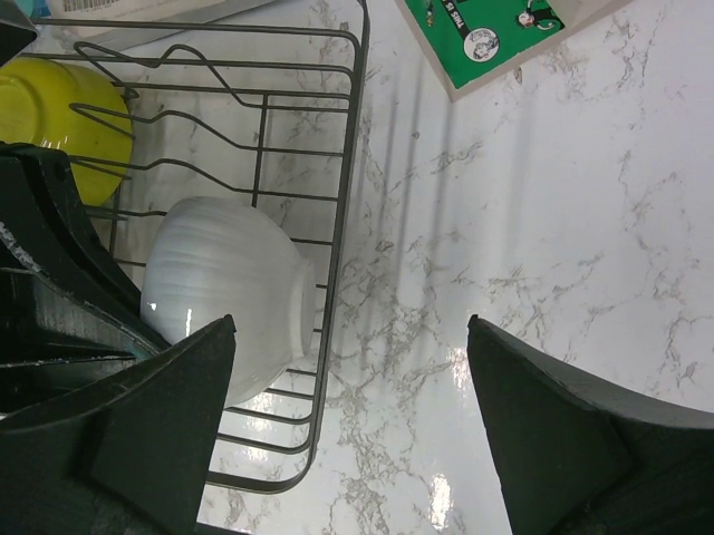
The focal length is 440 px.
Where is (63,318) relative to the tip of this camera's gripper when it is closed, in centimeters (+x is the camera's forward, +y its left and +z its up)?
(2.5, 11.6, 0.1)

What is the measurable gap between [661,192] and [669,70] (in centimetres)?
8.1

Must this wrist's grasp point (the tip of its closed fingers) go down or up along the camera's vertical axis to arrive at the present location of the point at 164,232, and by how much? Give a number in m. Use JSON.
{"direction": "up", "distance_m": 0.037}

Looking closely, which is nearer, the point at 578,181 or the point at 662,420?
the point at 662,420

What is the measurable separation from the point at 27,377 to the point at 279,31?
261mm

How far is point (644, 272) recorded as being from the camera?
0.287 meters

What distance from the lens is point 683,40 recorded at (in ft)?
0.936

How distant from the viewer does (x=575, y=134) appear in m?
0.295

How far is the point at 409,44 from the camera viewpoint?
313 millimetres

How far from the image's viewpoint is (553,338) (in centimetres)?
29.5

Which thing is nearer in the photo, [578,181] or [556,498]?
[556,498]

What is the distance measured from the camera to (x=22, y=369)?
0.176 m

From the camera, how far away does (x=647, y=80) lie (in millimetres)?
288

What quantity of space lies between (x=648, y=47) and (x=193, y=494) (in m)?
0.361

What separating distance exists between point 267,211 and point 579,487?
0.285 metres

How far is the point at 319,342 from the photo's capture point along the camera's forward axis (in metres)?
0.319

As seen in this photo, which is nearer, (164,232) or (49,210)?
(49,210)

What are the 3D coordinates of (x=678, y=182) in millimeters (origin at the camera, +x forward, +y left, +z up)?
(284, -214, 57)

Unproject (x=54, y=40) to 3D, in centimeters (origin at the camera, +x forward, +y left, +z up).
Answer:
(35.6, 24.8, 18.9)

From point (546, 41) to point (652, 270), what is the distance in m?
0.166

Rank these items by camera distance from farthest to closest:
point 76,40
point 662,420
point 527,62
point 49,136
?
point 76,40
point 527,62
point 49,136
point 662,420

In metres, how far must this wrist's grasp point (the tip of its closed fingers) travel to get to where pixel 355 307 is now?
0.167

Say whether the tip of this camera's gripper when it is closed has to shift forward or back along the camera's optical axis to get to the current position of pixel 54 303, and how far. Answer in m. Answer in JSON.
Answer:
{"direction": "forward", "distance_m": 0.022}

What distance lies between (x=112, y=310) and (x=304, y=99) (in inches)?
8.49

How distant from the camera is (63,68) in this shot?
0.923ft

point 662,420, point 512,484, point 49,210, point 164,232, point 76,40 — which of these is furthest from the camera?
point 76,40

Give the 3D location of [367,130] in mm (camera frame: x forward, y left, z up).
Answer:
(317, -9, 100)
